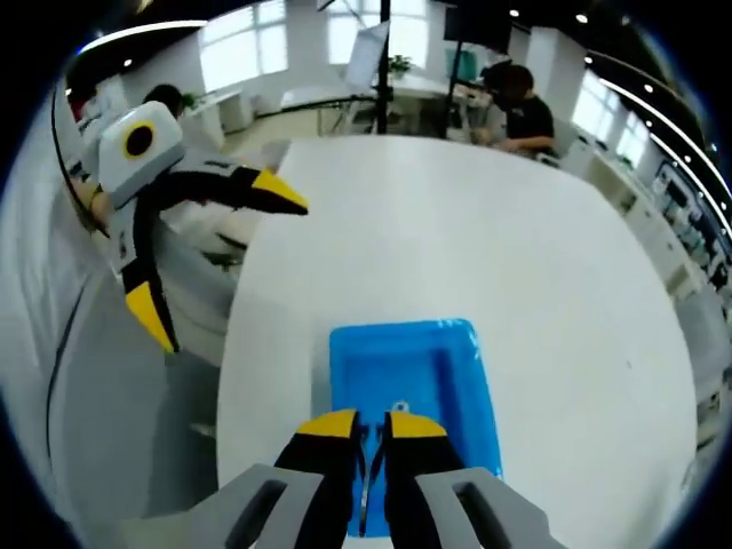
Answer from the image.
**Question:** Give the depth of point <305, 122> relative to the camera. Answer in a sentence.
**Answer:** From the viewpoint of this photo, point <305, 122> is 94.8 inches away.

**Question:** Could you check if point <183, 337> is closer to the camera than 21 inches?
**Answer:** yes

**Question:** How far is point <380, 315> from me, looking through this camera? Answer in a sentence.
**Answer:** From the viewpoint of this photo, point <380, 315> is 10.4 inches away.

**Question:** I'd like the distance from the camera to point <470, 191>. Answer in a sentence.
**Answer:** The distance from the camera to point <470, 191> comes out to 16.5 inches.

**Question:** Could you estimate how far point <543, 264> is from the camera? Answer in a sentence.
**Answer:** The z-distance from the camera to point <543, 264> is 12.7 inches.

